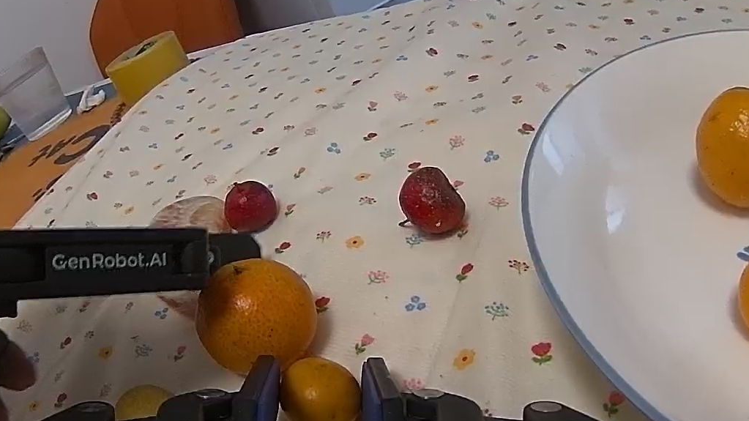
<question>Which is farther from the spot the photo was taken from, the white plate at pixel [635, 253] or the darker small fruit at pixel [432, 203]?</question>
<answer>the darker small fruit</answer>
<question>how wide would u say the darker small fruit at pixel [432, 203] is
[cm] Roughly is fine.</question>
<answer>approx. 2 cm</answer>
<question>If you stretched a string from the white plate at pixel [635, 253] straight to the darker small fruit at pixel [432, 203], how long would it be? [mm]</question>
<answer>approx. 78 mm</answer>
